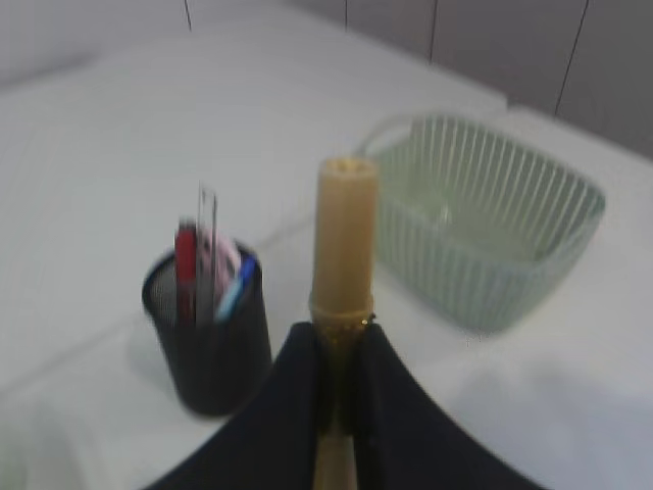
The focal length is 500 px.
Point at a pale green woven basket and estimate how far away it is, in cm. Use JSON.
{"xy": [486, 219], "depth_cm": 47.2}
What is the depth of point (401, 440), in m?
0.072
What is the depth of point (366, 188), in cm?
9.2
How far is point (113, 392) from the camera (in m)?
0.376
